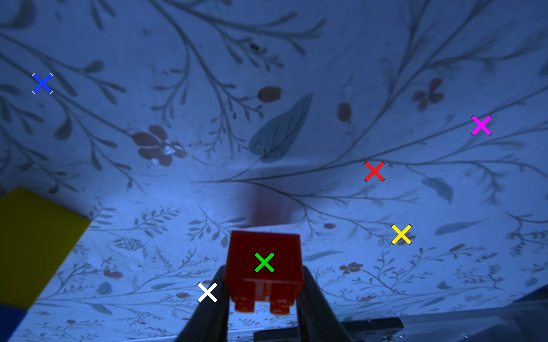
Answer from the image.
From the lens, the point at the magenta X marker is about 3.4 inches away.
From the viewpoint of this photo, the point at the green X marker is 3.3 inches away.
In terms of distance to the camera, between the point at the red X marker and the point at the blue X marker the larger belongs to the point at the red X marker.
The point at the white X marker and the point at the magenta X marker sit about 5.3 inches from each other.
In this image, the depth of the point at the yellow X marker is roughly 5.3 inches.
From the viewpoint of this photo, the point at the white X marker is 2.9 inches away.
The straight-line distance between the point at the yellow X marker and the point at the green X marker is 4.3 inches.
